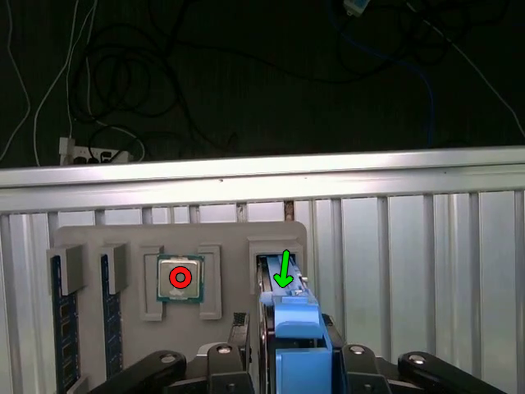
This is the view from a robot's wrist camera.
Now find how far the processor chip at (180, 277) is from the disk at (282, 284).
About 11.4 centimeters.

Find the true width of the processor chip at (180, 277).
About 3.6 centimeters.

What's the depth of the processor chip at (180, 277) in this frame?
About 25.6 centimeters.

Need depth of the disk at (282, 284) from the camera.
About 17.2 centimeters.

